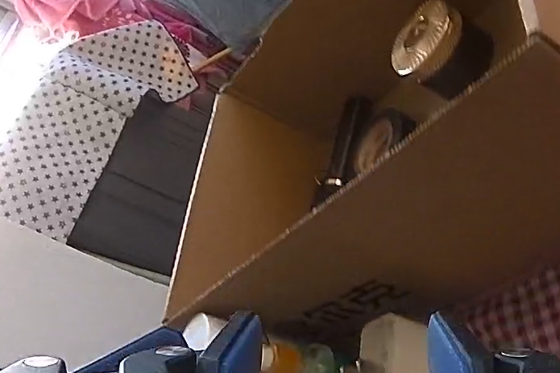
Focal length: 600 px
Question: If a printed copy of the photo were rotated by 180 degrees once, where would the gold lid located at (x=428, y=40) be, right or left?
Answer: left

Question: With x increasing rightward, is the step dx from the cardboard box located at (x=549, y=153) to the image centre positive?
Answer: no

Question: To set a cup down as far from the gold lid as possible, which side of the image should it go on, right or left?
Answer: left

